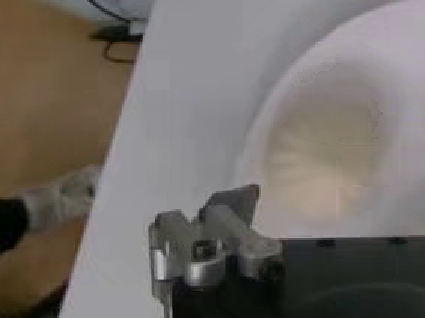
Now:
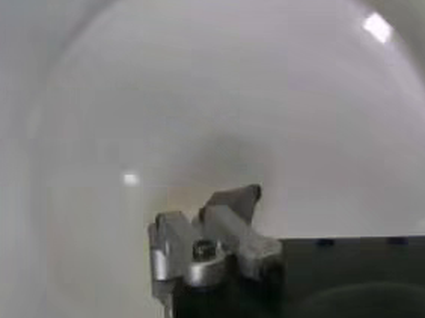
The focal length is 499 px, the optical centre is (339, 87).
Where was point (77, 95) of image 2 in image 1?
[275, 150]
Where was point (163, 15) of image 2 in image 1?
[354, 60]
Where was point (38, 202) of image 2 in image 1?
hidden
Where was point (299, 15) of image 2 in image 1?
out of view
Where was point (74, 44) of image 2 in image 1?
[270, 98]
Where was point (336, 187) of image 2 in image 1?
out of view
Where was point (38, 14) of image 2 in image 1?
[228, 68]
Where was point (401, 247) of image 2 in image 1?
on the gripper
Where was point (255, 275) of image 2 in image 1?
on the gripper
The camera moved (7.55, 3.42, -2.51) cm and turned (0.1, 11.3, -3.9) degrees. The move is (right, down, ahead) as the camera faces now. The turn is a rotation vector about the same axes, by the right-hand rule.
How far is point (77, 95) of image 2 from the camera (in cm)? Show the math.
Same point in image 1: (275, 150)
Lens distortion: small
Without the rotation = (275, 150) rotated by (-0.1, -11.3, 3.9) degrees = (167, 146)
Disparity in x = 167 - 77 = 90 px
Pixels from centre = 167 - 339 = -172 px
Depth = (focal length * move right - pixels from centre * move ahead) / disparity = (499 * 7.55 - (-172) * (-2.51)) / 90 = (3767.45 - 431.72) / 90 = 3335.73 / 90 = 37.1 cm
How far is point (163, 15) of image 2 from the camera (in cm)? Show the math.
Same point in image 1: (354, 60)
Lens distortion: small
Without the rotation = (354, 60) rotated by (-0.1, -11.3, 3.9) degrees = (257, 58)
Disparity in x = 257 - 163 = 94 px
Pixels from centre = 257 - 339 = -82 px
Depth = (focal length * move right - pixels from centre * move ahead) / disparity = (499 * 7.55 - (-82) * (-2.51)) / 94 = (3767.45 - 205.82) / 94 = 3561.63 / 94 = 37.9 cm
